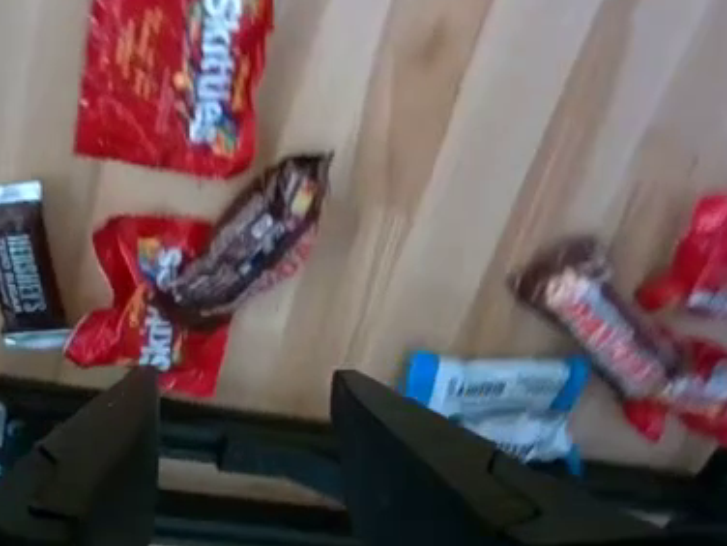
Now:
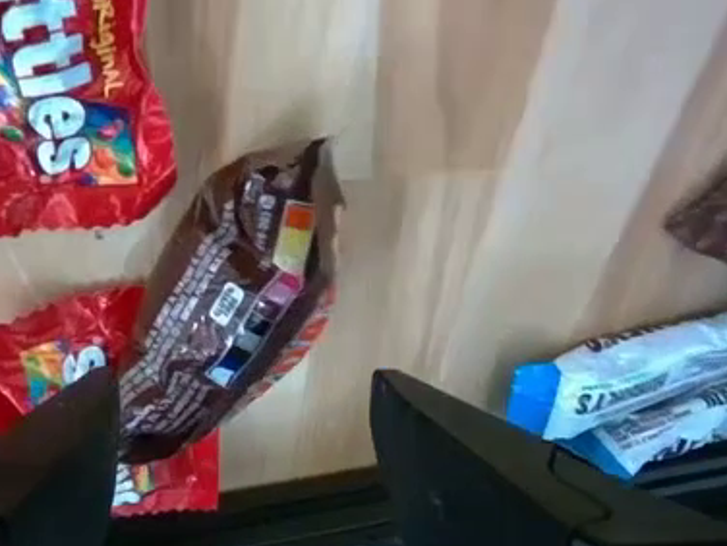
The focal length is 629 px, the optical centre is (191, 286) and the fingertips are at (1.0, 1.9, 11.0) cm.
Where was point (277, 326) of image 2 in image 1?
[286, 241]
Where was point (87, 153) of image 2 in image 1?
[214, 135]
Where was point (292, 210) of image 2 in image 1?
[306, 185]
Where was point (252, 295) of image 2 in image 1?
[277, 222]
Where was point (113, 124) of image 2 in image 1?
[230, 124]
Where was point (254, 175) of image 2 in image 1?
[290, 163]
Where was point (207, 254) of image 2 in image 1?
[256, 201]
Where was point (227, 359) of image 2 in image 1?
[253, 259]
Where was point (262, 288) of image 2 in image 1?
[282, 220]
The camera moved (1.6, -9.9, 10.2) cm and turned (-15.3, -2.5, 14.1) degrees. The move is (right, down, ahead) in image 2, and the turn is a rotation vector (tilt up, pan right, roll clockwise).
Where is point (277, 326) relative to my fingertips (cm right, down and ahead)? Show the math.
Match in image 1: (286, 241)
Lens distortion: small
Corrected for the turn = (286, 241) rotated by (15.3, 2.5, -14.1) degrees = (285, 38)
Shift in y = 38 − 326 = -288 px
Pixels from centre = 38 − 286 = -248 px
Depth = (focal length × move down − pixels from centre × move ahead) / shift = (629 × (-9.9) − (-248) × 10.2) / (-288) = (-6227.1 − (-2529.6)) / (-288) = -3697.5 / (-288) = 12.8 cm
Right of the camera = (x − centre x) × depth / focal length = (277 − 191) × 12.8 / 629 = 1.8 cm
Down from the camera = (y − centre y) × depth / focal length = (326 − 286) × 12.8 / 629 = 0.8 cm
Offset = (right, down, depth) − fingertips = (1.8, 0.8, 12.8) − (1.0, 1.9, 11.0) = (0.8, -1.1, 1.8) cm
Would closing now pinch that exact spot? no
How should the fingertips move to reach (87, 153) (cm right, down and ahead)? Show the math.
Match in image 1: (214, 135)
Lens distortion: small
Corrected for the turn = (214, 135) rotated by (15.3, 2.5, -14.1) degrees = (182, -63)
Shift in y = -63 − 153 = -216 px
Pixels from centre = -63 − 286 = -349 px
Depth = (focal length × move down − pixels from centre × move ahead) / shift = (629 × (-9.9) − (-349) × 10.2) / (-216) = (-6227.1 − (-3559.8)) / (-216) = -2667.3 / (-216) = 12.3 cm
Right of the camera = (x − centre x) × depth / focal length = (87 − 191) × 12.3 / 629 = -2.0 cm
Down from the camera = (y − centre y) × depth / focal length = (153 − 286) × 12.3 / 629 = -2.6 cm
Offset = (right, down, depth) − fingertips = (-2.0, -2.6, 12.3) − (1.0, 1.9, 11.0) = (-3.0, -4.5, 1.3) cm
Would closing now pinch that exact spot? no
